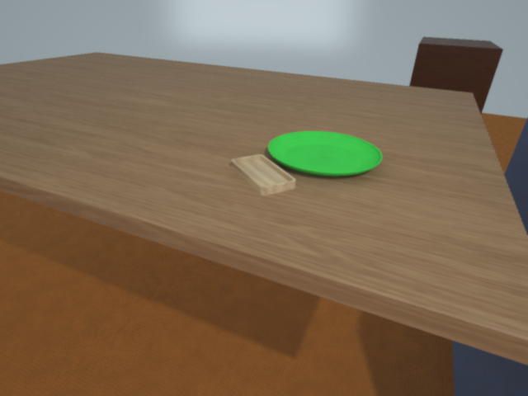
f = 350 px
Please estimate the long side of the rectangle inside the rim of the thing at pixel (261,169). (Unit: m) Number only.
0.100
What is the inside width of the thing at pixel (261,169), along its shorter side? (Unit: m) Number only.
0.049
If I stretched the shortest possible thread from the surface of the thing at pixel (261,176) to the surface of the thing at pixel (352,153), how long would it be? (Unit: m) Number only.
0.007
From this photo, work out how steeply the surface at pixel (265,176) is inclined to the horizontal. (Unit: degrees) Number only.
0
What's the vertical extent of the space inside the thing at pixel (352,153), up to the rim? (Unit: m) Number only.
0.015
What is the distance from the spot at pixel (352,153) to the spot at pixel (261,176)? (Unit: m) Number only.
0.191
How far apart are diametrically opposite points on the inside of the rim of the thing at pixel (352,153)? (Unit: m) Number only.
0.183
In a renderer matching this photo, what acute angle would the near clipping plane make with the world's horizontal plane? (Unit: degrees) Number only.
61
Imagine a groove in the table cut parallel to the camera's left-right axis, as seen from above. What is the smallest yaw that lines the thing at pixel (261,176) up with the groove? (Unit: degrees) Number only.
61
